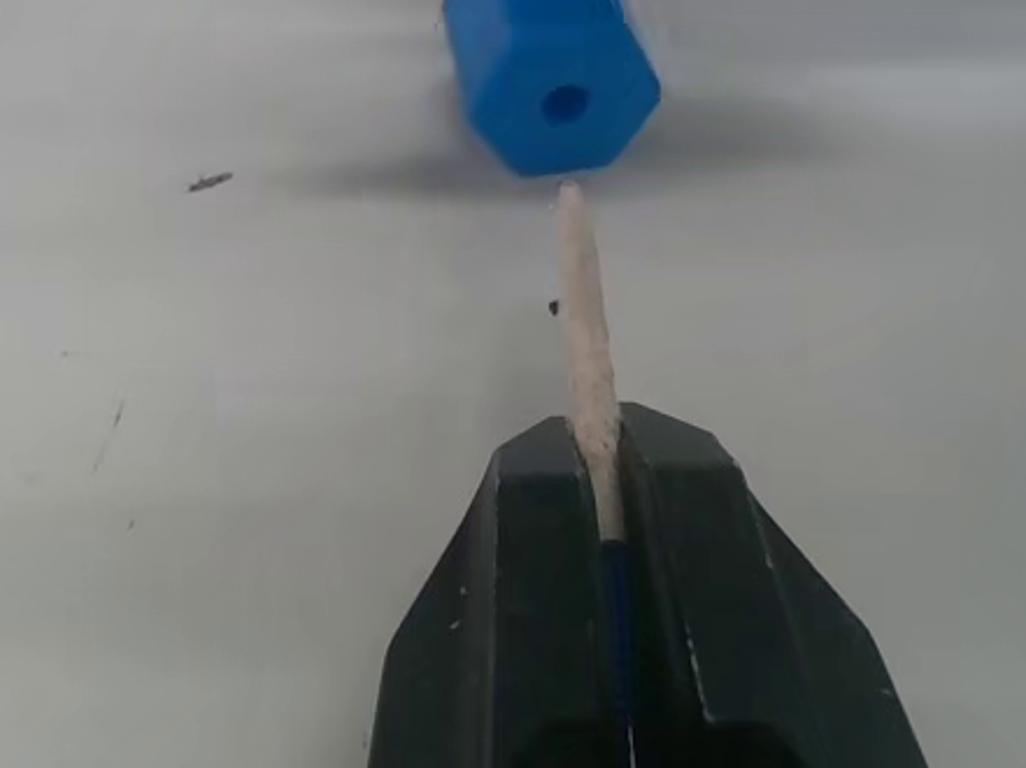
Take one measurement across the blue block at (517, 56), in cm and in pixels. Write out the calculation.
Actual size ≈ 2.8 cm
Edges: (458, 82), (625, 11)
Size in the image = √((625 − 458)² + (82 − 11)²) = 181 px
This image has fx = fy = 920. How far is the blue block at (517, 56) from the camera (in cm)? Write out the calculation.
Depth = focal length × actual size ÷ size in the image = 920 × 2.8 ÷ 181 = 14.2 cm
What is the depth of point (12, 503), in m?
0.123
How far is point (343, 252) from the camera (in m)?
0.144
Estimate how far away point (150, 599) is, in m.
0.113
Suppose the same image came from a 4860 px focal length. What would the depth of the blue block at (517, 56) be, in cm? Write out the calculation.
Depth = focal length × actual size ÷ size in the image = 4860 × 2.8 ÷ 181 = 75.2 cm
